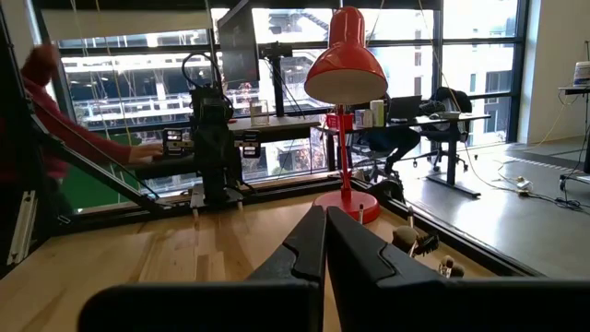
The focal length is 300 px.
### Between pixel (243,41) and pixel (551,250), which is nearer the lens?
pixel (243,41)

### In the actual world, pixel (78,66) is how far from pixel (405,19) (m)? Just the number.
3.73

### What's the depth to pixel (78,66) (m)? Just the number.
2.97

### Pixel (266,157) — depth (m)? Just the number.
3.30

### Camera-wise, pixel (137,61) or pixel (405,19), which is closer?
pixel (137,61)

